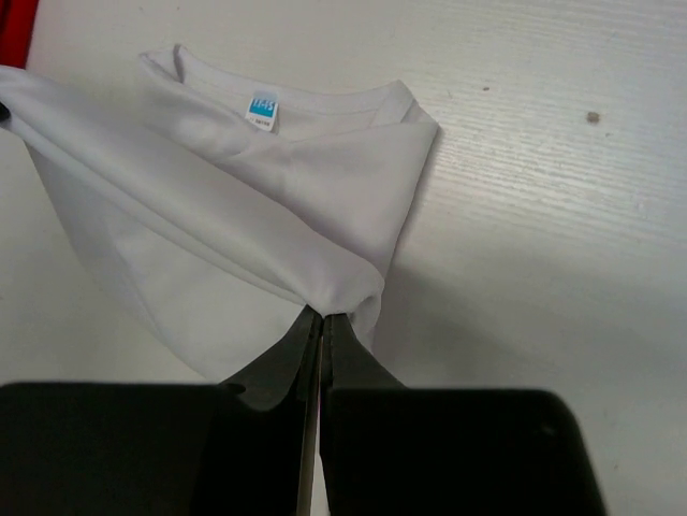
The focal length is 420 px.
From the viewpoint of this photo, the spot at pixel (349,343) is 10 centimetres away.
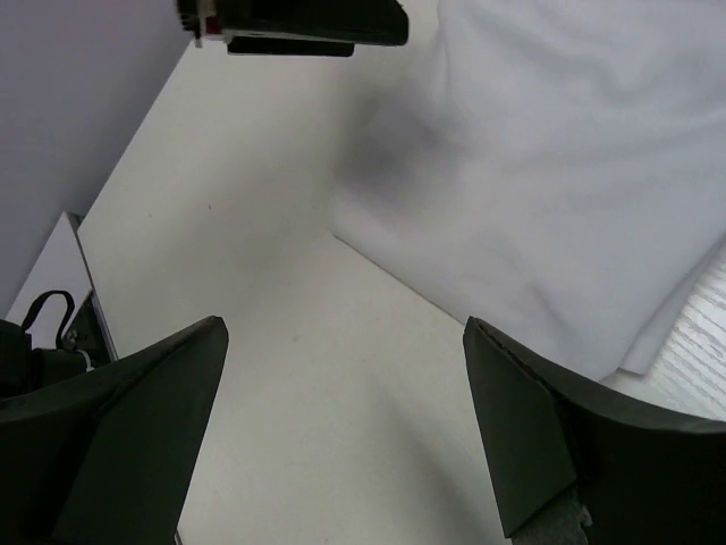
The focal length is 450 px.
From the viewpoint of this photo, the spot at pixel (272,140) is 44 centimetres away.
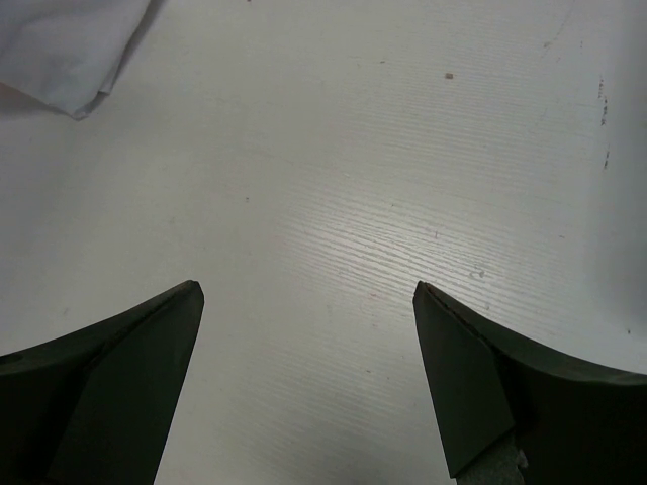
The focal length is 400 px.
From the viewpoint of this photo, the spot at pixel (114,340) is 9 centimetres away.
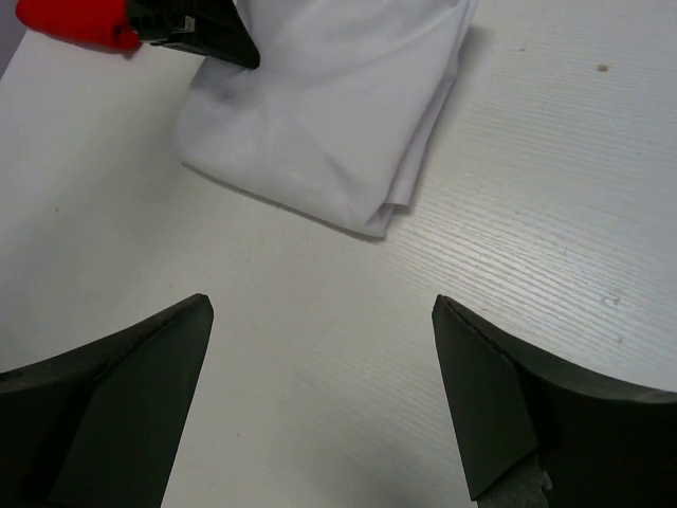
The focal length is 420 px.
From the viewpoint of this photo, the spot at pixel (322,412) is 29 centimetres away.
